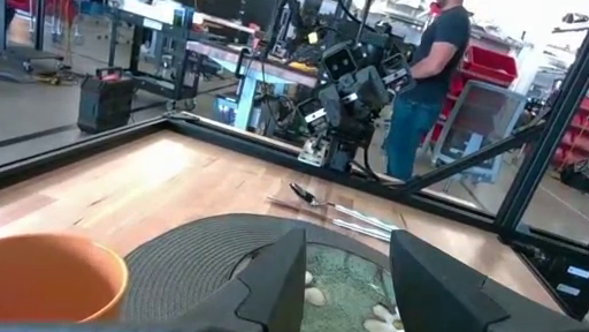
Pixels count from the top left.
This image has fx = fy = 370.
**Question:** is the surface at (47, 319) further away than 0.3 metres from cam
True or false?
**Answer:** False

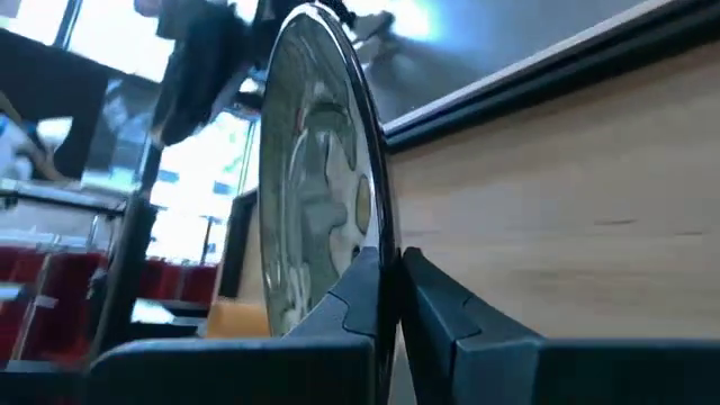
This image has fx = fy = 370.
**Question:** is the surface at (443, 117) further away than 0.46 metres from cam
True or false?
**Answer:** False

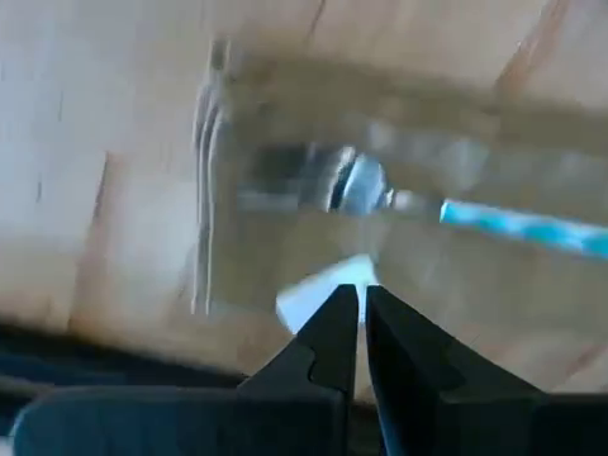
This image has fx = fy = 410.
**Question:** is the surface at (209, 84) further away than 0.06 metres from cam
True or false?
**Answer:** True

